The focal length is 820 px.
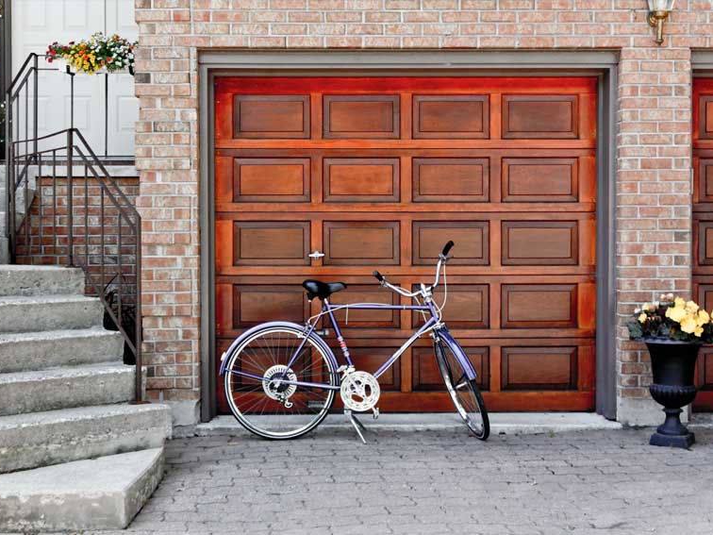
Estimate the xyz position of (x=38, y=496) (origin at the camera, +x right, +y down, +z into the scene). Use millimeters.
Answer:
(-1417, 1020, 3609)

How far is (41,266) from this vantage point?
5.09 m

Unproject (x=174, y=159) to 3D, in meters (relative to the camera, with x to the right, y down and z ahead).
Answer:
(-1.19, -0.71, 5.35)

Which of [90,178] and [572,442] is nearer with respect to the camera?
[572,442]

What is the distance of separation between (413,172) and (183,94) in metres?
1.63

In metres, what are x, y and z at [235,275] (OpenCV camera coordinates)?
(-0.83, 0.05, 5.60)

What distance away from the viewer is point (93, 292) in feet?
20.0

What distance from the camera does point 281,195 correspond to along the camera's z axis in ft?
18.4

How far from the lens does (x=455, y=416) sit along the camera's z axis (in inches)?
221

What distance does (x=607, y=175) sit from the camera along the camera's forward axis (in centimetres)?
554

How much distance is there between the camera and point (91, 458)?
4.20 m

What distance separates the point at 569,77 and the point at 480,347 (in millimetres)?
1951

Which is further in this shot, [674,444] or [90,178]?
[90,178]

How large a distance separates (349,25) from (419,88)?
656mm

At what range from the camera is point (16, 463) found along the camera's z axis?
3.97 metres

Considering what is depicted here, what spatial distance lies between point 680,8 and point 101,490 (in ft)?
15.0

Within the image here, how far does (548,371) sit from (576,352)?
0.24 m

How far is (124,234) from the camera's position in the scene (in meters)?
6.02

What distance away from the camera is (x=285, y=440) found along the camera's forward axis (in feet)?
16.8

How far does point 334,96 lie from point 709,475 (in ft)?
10.8
